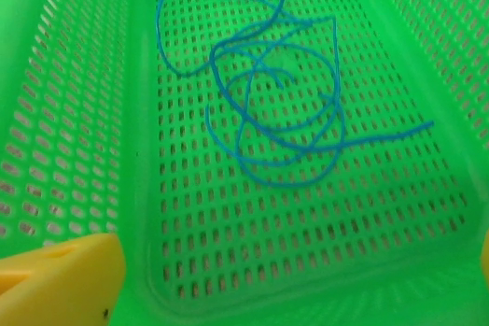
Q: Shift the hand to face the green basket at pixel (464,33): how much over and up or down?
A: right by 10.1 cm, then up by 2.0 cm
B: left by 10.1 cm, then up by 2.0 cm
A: A
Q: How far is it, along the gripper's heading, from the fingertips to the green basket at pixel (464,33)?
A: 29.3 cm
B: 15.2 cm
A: B
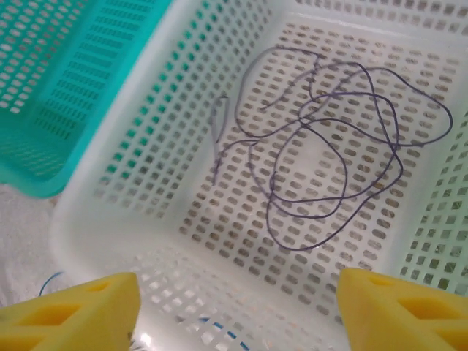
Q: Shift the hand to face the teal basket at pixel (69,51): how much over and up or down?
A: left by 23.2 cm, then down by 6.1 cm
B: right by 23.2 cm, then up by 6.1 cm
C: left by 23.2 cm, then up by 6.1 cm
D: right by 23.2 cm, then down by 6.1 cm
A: C
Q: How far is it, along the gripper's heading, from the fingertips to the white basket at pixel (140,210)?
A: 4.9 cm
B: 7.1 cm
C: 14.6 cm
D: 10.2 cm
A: C
